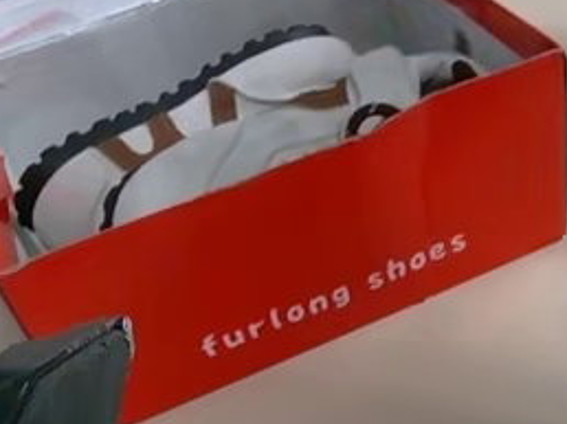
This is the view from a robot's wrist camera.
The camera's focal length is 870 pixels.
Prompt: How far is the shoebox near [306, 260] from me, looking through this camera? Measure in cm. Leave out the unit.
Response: 29.1

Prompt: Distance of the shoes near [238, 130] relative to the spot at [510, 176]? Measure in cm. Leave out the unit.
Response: 9.8

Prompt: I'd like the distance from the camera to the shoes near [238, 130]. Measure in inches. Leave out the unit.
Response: 12.5

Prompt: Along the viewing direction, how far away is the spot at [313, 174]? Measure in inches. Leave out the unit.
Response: 10.9

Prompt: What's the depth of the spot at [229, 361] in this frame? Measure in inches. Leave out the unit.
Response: 11.8

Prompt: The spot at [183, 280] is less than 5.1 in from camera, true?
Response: No.

